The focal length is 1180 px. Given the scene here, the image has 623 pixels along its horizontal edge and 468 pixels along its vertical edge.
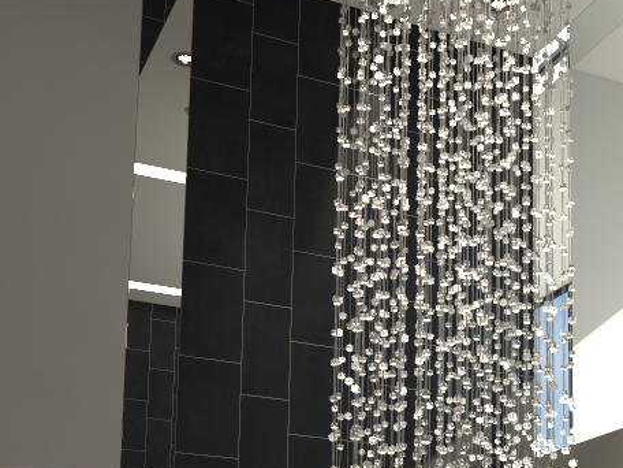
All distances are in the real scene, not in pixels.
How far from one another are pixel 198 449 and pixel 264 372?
2.02 feet

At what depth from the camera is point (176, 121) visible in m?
7.25

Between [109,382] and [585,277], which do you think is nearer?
[109,382]

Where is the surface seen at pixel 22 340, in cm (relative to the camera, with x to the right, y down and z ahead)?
(-154, 57, 646)

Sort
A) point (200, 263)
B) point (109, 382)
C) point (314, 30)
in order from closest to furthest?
point (109, 382)
point (200, 263)
point (314, 30)

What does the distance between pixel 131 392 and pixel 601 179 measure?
144 inches

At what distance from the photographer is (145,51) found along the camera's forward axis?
24.0 feet

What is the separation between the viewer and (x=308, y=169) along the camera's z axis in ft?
24.5

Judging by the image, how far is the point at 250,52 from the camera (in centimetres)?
759

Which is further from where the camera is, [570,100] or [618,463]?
[570,100]

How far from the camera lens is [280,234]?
7240mm

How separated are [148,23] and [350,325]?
7.18 ft

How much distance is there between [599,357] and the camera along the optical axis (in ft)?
25.6

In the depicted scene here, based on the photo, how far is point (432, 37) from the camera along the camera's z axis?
8.14 m

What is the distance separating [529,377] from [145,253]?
254cm

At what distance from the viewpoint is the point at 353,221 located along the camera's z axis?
7.46 metres

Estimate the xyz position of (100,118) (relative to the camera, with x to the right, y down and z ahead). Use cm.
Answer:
(-117, -61, 707)

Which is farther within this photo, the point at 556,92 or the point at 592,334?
the point at 556,92

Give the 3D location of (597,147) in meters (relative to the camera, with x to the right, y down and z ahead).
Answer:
(1.97, -0.58, 8.38)

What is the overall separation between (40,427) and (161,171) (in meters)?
1.66

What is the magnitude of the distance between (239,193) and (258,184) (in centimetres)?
14

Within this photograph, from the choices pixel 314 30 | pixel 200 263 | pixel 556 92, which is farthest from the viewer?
pixel 556 92

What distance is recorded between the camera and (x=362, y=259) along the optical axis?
6762 mm
